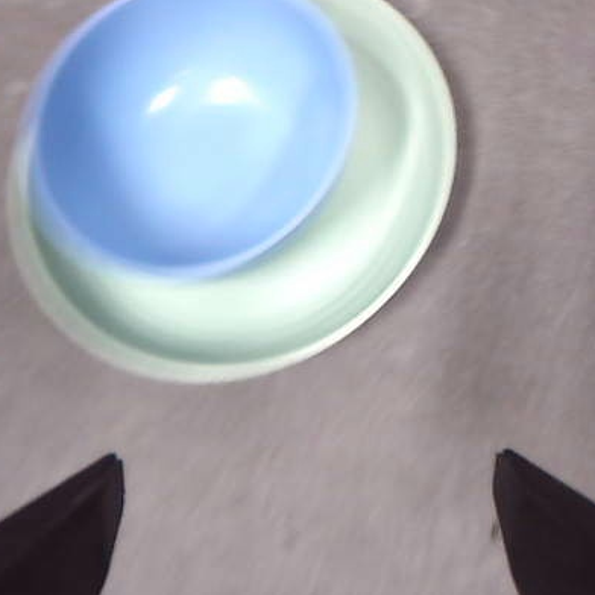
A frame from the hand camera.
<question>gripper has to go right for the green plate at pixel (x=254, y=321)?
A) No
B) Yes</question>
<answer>A)</answer>
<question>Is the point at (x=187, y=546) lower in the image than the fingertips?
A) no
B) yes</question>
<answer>B)</answer>
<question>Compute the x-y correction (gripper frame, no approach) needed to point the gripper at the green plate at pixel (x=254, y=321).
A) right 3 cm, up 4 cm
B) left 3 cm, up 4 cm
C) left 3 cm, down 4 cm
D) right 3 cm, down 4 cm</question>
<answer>C)</answer>
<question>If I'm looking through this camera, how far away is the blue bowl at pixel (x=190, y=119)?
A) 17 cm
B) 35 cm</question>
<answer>B)</answer>
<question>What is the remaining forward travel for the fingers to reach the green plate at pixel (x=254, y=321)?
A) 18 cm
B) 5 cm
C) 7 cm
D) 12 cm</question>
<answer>A)</answer>
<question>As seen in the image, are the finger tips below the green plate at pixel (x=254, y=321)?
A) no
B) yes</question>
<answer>B)</answer>
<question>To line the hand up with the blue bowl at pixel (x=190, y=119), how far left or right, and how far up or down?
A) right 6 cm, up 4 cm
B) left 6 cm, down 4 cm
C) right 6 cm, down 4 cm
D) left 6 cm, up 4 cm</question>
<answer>D)</answer>
